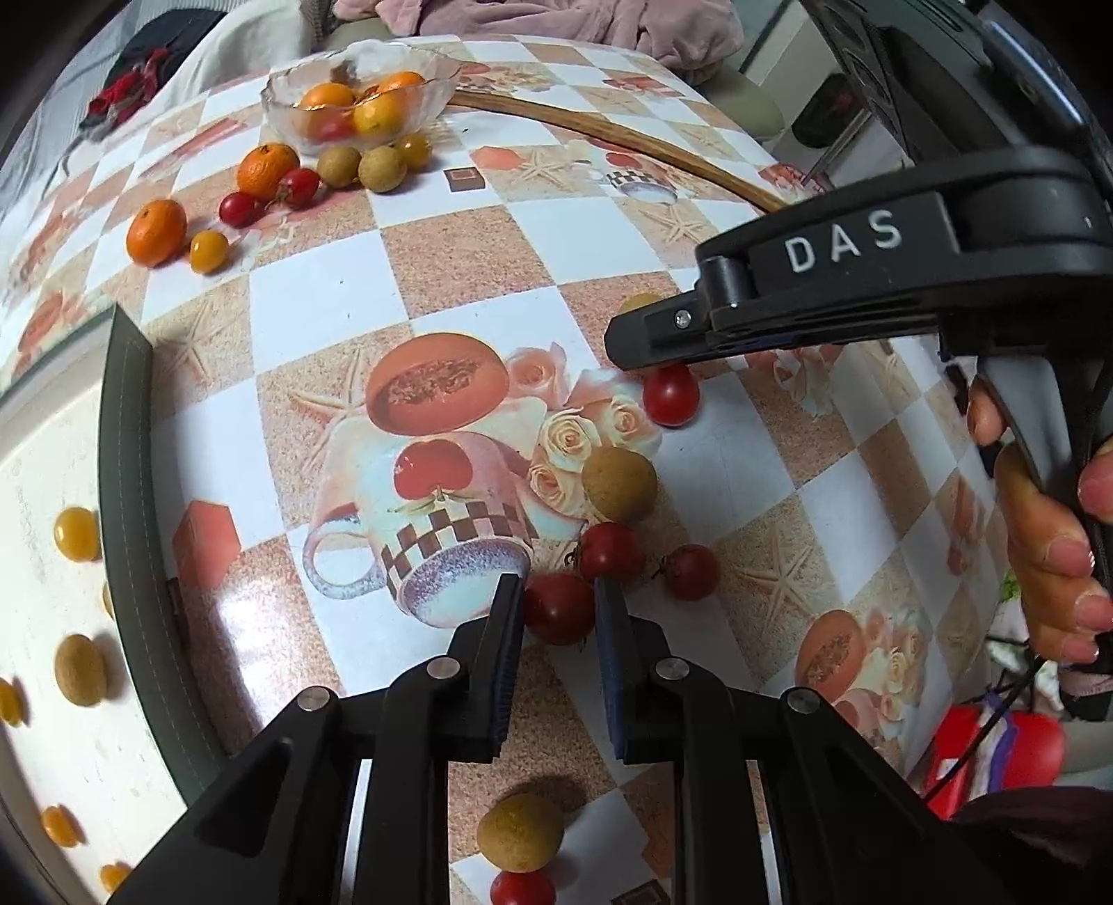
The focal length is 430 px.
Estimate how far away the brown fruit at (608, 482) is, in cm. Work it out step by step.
Actual span ≈ 2.6 cm
Opposite edges: (581, 477), (656, 492)
Apparent span = √((656 - 581)² + (492 - 477)²) = 76 px
Distance from the camera = focal length · actual span / apparent span = 430 · 2.6 / 76 = 14.7 cm
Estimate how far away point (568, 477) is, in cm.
15.0
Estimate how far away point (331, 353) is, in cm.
14.1
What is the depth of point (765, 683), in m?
0.143
